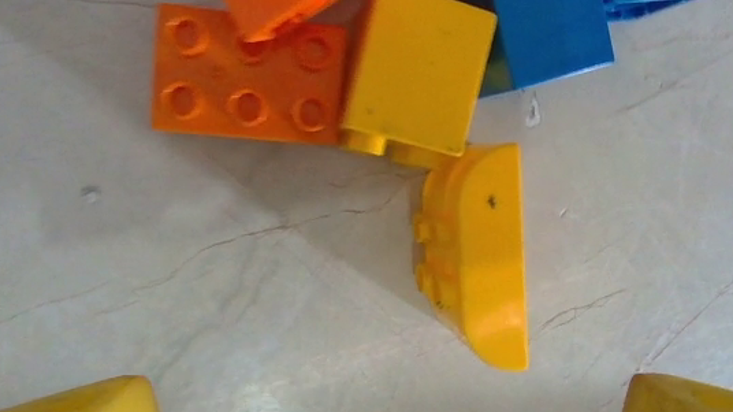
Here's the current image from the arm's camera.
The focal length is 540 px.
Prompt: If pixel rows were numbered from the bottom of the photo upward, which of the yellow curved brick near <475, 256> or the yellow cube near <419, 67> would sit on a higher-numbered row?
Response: the yellow cube

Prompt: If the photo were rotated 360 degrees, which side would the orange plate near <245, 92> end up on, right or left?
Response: left

